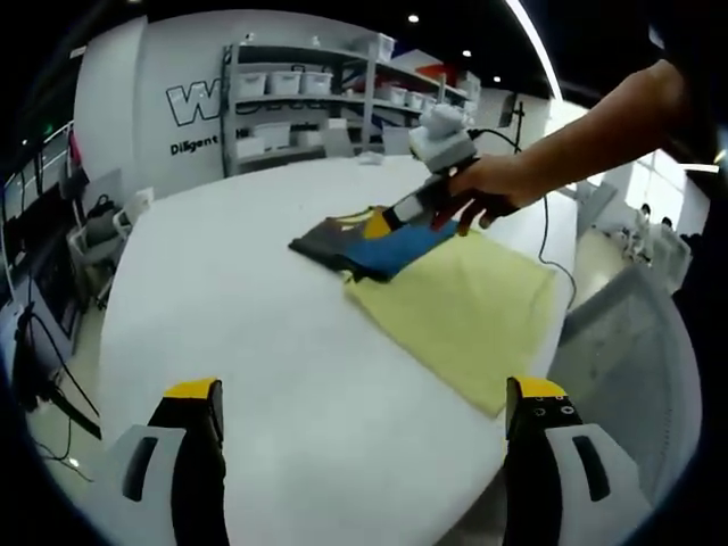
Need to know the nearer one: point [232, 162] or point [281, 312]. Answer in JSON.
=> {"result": "point [281, 312]"}
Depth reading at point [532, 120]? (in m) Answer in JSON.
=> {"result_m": 3.708}
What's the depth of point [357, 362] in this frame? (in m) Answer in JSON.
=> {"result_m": 0.227}
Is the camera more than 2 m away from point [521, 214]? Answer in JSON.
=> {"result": false}
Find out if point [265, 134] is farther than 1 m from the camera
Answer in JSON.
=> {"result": true}
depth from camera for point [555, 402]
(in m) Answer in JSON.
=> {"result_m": 0.067}
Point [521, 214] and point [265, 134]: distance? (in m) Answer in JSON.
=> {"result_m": 2.242}
